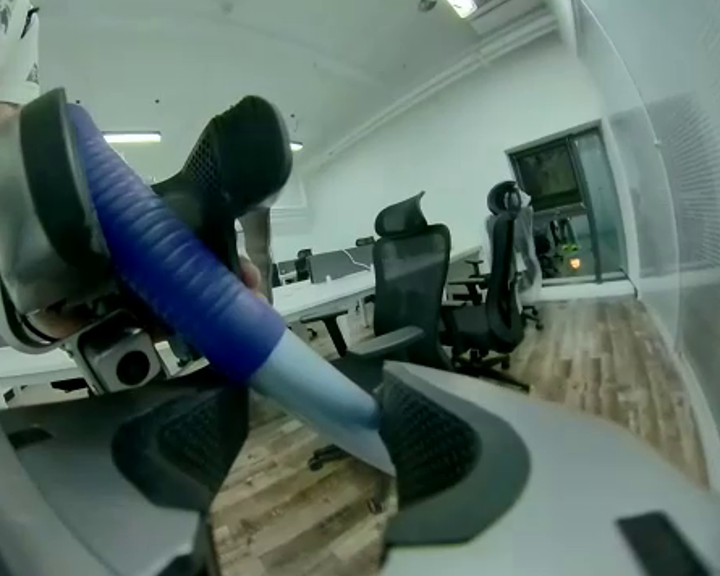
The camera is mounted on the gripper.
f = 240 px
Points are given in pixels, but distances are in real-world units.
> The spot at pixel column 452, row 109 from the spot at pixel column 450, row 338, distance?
Close to 3.08 metres.
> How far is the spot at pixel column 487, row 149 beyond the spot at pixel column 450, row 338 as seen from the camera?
My estimate is 1.40 metres.
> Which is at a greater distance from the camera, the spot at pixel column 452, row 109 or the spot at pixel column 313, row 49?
I think the spot at pixel column 452, row 109.
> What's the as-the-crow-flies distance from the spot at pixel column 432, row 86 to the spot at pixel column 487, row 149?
I get 1.11 metres.
